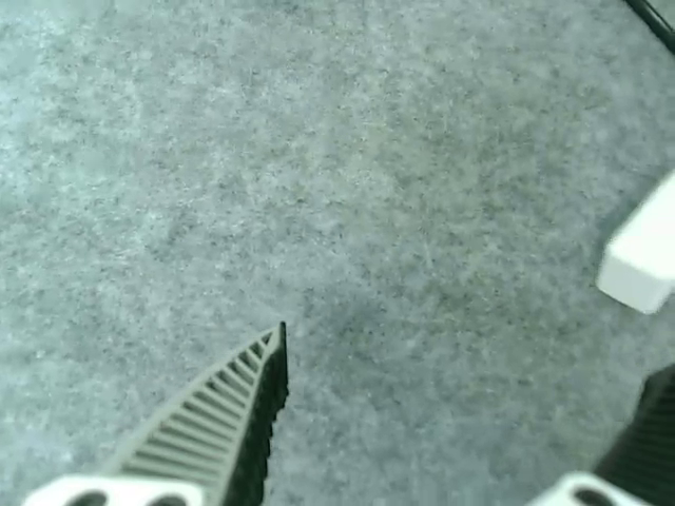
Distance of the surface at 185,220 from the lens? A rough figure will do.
Roughly 0.17 m.
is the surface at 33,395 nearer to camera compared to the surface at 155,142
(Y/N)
Y
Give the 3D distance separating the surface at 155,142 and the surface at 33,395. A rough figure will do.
About 0.10 m.
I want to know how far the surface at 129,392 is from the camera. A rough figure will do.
Estimated at 0.16 m.
